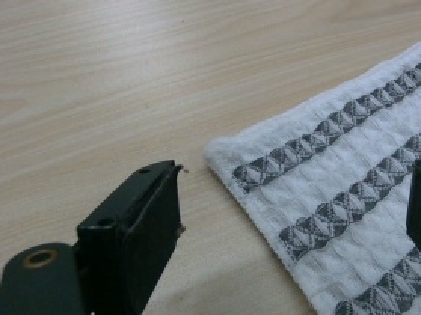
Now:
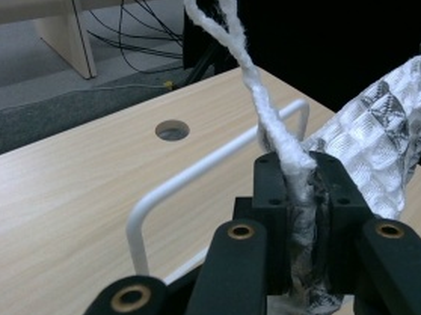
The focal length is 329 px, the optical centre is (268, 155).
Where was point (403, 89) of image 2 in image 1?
moved
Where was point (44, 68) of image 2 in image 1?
out of view
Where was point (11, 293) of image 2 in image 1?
out of view
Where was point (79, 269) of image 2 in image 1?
out of view
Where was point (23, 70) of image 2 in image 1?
out of view
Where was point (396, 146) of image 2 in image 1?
moved
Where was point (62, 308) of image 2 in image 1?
out of view
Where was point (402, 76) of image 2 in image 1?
moved
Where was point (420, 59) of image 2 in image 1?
moved
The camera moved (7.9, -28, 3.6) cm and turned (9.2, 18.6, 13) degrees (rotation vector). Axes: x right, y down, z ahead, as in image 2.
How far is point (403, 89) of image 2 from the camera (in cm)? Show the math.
In image 1: it moved, so can't triangulate
Depth ≈ 14.2 cm
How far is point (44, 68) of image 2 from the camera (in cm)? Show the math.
In image 1: out of view, so can't triangulate
Depth ≈ 158.2 cm
